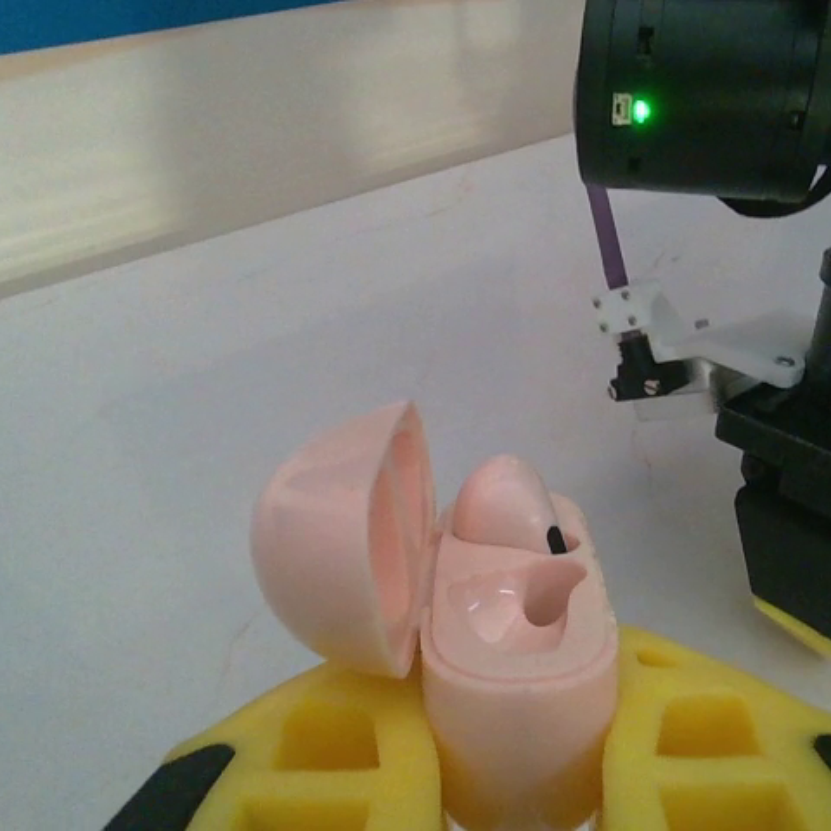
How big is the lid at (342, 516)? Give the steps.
Physical span: about 2.6 cm
Endpoints: (342, 426), (342, 663)
Span in the image = 663 - 426 = 237 px
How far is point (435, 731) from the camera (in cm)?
6.6
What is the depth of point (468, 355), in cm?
37.9
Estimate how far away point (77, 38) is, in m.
0.41
